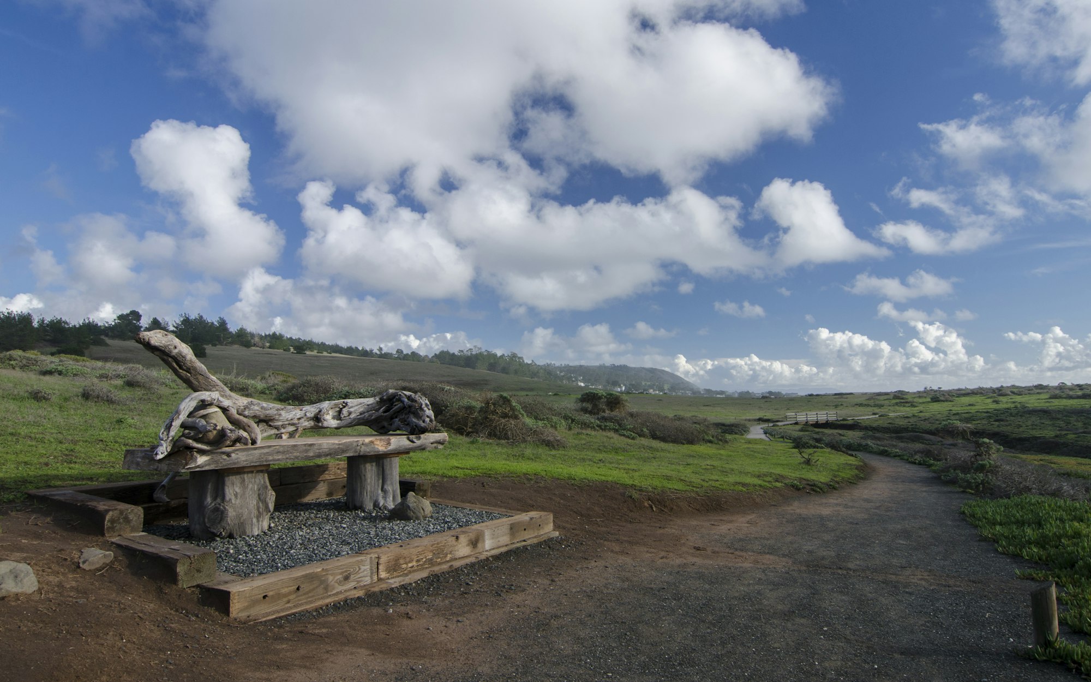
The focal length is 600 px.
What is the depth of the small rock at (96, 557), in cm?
508.6
